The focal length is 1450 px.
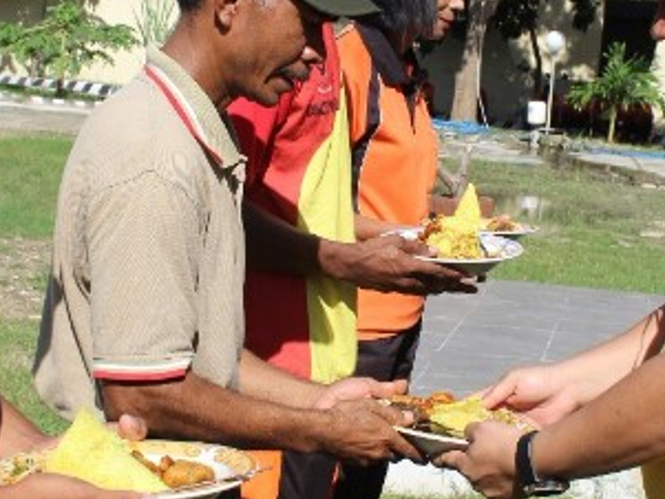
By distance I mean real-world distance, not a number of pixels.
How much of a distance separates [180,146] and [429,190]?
2.28 meters

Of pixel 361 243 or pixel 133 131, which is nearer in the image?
pixel 133 131

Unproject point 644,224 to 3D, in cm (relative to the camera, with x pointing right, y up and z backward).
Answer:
(351, 29, -1633)

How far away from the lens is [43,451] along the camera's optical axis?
7.48ft

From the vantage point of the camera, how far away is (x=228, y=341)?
9.42ft

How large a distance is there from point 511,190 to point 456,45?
1948cm

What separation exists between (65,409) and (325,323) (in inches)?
42.6

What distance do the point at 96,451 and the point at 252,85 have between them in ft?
3.71

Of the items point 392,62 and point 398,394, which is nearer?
point 398,394

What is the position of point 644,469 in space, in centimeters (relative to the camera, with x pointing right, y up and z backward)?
(59, -42, -278)

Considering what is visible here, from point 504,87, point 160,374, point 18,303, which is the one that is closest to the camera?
point 160,374

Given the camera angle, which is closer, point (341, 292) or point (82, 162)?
point (82, 162)

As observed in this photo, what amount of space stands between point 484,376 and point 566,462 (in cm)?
525

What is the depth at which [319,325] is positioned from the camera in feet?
12.5

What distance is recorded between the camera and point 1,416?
2425 millimetres

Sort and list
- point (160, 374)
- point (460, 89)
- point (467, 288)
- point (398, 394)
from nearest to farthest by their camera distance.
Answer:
point (160, 374) < point (398, 394) < point (467, 288) < point (460, 89)

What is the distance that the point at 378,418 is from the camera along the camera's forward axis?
3096mm

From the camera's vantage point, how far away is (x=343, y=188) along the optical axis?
4.06 meters

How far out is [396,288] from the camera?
3909 millimetres

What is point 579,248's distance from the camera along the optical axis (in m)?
13.8

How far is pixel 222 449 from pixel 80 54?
32158 mm

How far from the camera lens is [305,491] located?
3.88m

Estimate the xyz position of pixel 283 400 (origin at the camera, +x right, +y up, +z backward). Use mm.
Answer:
(-111, -345, -3338)
